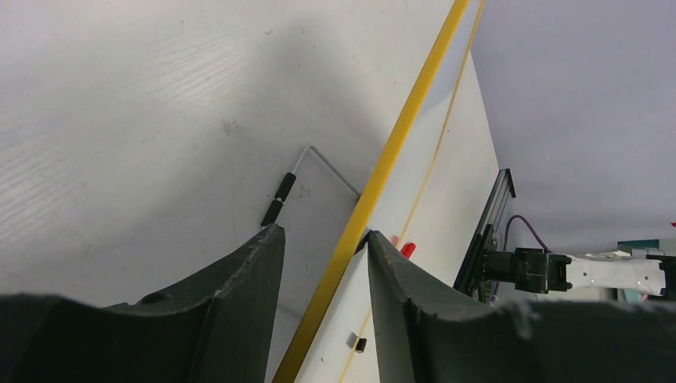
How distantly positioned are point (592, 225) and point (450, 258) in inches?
20.65

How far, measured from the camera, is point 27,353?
3.1 cm

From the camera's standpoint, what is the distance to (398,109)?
49.4 cm

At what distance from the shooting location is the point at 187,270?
25.3 centimetres

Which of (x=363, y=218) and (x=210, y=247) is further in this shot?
(x=210, y=247)

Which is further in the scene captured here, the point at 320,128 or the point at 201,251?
the point at 320,128

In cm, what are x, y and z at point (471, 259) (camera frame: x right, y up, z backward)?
(27.1, -12.8, -68.8)

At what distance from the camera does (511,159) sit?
87.6cm

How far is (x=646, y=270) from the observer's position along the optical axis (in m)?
0.63

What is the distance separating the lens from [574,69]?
27.27 inches

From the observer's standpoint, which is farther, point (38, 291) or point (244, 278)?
point (38, 291)

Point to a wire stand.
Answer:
[319, 155]

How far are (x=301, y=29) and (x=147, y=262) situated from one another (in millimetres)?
261

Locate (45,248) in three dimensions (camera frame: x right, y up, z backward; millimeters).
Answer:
(-163, -30, -192)

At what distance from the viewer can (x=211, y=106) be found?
27.2 cm

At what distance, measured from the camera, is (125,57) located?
0.23 metres

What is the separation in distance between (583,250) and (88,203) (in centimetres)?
110.2

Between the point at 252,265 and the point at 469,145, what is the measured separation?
0.68m
